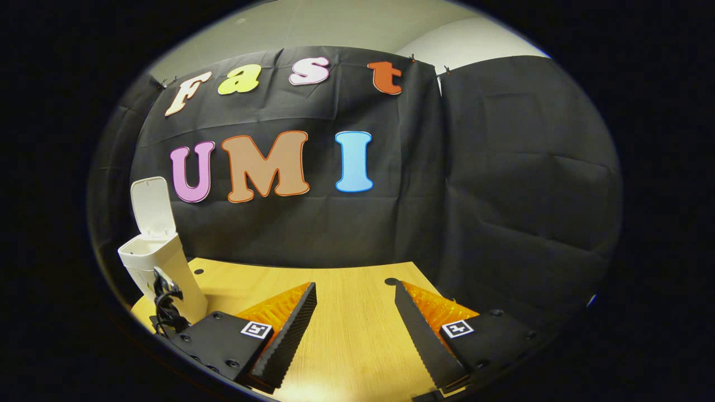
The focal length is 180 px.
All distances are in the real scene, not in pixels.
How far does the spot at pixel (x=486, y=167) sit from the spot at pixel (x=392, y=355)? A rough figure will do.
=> 82 centimeters
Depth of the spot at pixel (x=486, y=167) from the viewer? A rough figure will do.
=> 59 centimeters
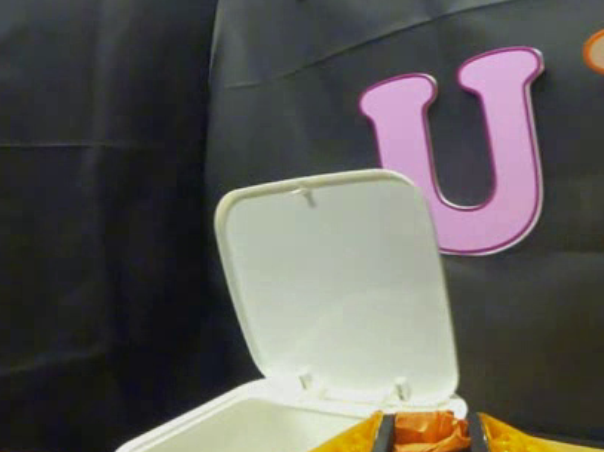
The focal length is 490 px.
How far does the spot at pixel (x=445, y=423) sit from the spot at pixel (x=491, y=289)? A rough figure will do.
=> 58 centimeters
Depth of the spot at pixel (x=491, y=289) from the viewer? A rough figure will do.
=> 67 centimeters
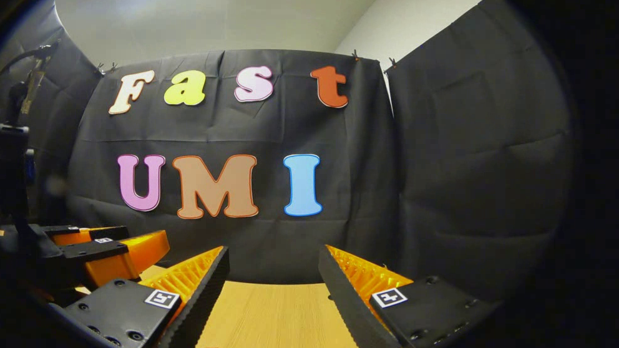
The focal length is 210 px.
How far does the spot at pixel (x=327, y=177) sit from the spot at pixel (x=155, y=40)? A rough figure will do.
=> 228 centimeters
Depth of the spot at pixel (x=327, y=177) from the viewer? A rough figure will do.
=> 87 centimeters
